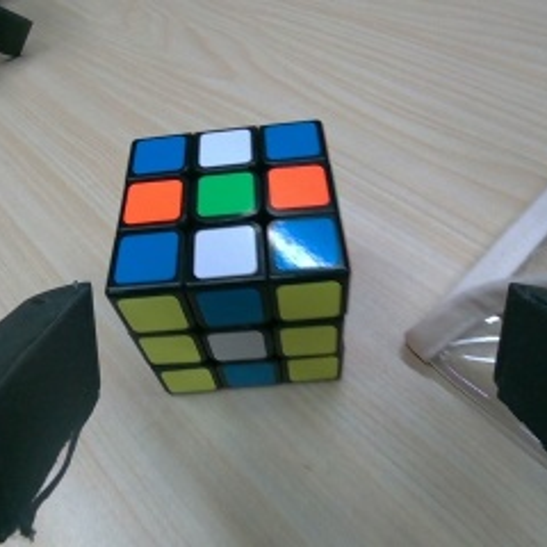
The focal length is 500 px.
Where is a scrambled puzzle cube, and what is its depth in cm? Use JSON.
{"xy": [226, 290], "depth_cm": 11.3}
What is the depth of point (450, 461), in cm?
13.6
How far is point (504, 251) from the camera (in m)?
0.175
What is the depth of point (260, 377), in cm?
14.8
